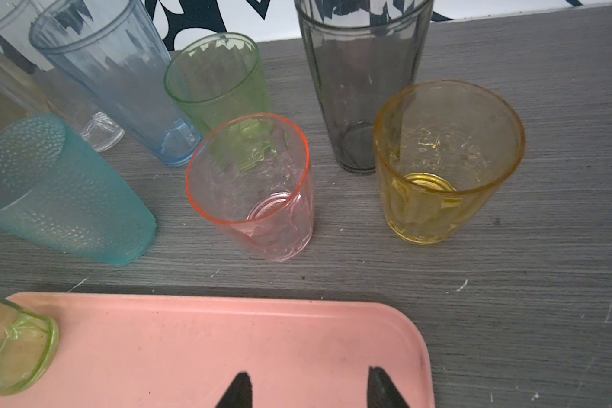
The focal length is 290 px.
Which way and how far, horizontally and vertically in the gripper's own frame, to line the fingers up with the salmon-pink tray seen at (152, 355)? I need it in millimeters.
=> left 125 and down 110
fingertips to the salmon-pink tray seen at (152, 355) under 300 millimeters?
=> Yep.
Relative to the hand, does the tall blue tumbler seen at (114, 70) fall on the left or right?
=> left
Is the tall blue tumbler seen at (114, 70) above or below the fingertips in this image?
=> Above.
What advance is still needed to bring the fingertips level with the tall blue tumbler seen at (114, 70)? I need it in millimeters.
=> 185
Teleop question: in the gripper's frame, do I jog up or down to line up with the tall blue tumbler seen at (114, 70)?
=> up
